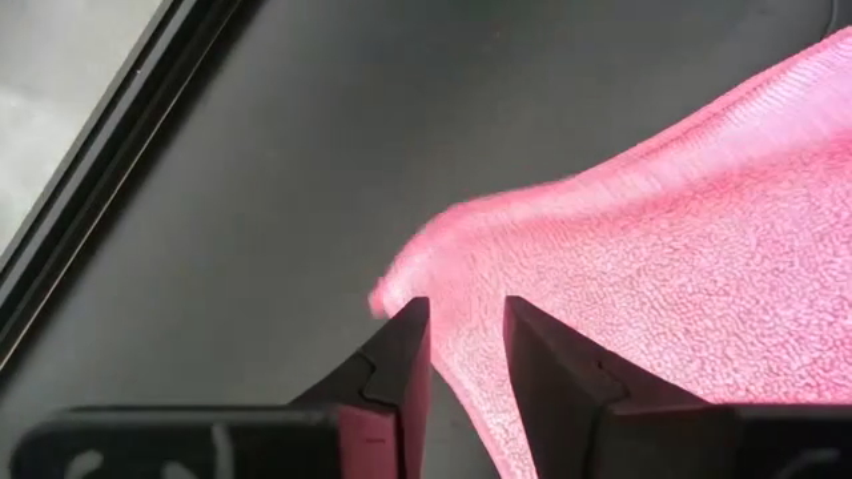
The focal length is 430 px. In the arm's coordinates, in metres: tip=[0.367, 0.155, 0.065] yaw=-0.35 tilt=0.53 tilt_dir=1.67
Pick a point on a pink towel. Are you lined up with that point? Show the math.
Pink towel: pixel (679, 250)
Where the gripper would land: (496, 310)
Error right in the image ≈ 0.068 m
Error up in the image ≈ 0.022 m
Image right, in the arm's axes = (cos(yaw), sin(yaw)) = (cos(-0.35), sin(-0.35)) = (0.939, -0.343)
Image up, in the arm's axes = (-sin(yaw), cos(yaw)) = (0.343, 0.939)
Move = error right * image right + error up * image up = 0.068 * (0.939, -0.343) + 0.022 * (0.343, 0.939) = (0.071, -0.003) m
Goal = tip + move = (0.367, 0.155) + (0.071, -0.003) = (0.438, 0.152) m
Distance to move = sqrt(0.071^2 + (-0.003)^2) = 0.071 m
Lined up (within 0.02 m)? 0.071 >= 0.02, so no
